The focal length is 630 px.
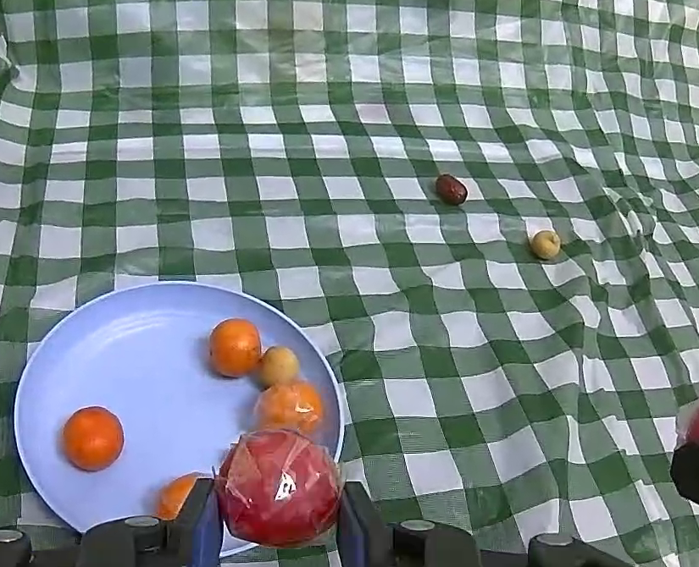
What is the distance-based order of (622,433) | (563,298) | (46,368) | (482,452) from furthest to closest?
(563,298) → (622,433) → (482,452) → (46,368)

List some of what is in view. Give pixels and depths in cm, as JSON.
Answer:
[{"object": "yellowish small fruit", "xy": [280, 366], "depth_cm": 40.0}, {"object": "light blue plate", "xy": [131, 360], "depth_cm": 39.7}, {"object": "plastic-wrapped red apple", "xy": [280, 487], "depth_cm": 13.8}, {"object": "small yellow-green fruit", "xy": [545, 243], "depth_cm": 56.2}, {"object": "dark red date", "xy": [452, 189], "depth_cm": 58.5}, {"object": "green checked cloth", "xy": [301, 32], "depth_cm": 64.3}]

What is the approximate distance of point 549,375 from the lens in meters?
0.45

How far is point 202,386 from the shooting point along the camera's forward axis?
1.306 feet

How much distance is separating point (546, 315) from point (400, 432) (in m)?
0.19

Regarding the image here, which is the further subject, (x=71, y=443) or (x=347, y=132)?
(x=347, y=132)

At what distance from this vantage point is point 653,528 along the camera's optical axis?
1.263ft

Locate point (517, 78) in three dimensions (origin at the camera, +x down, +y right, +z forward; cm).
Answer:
(-25.1, 20.7, 72.2)

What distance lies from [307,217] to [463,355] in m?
0.18

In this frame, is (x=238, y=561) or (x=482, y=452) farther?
(x=482, y=452)

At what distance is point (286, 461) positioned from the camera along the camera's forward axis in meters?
0.14

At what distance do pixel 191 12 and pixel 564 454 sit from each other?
1.754 feet

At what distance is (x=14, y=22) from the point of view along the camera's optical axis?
535mm

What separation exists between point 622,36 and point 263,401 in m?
0.69

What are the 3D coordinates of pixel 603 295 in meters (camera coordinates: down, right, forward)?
(0.007, 0.234, 0.547)

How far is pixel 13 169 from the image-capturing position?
1.633 ft

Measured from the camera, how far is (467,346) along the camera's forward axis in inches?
18.77

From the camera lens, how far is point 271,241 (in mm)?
515
